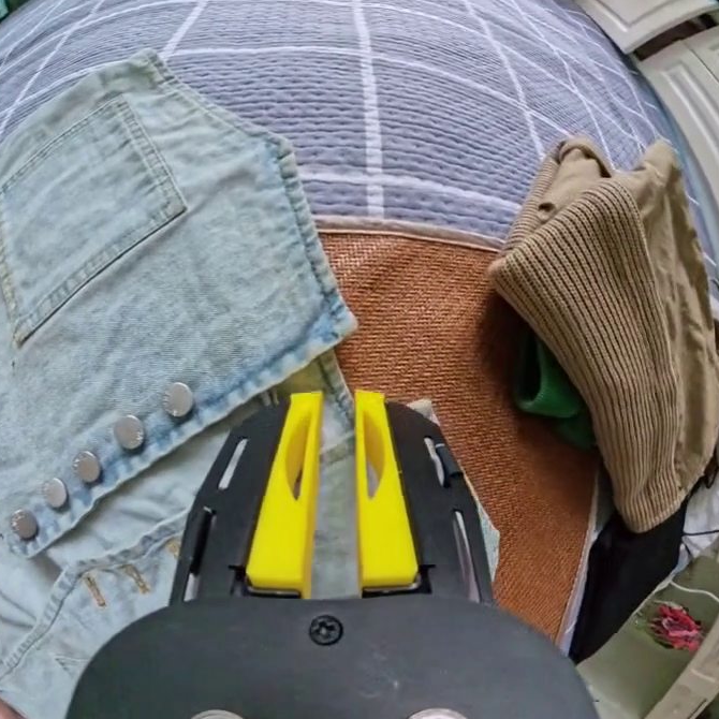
brown woven mat pixel	column 431, row 338
lens-to-buttons at column 130, row 433 distance	12.6 cm
depth reading for the point at column 438, row 296	17.7 cm
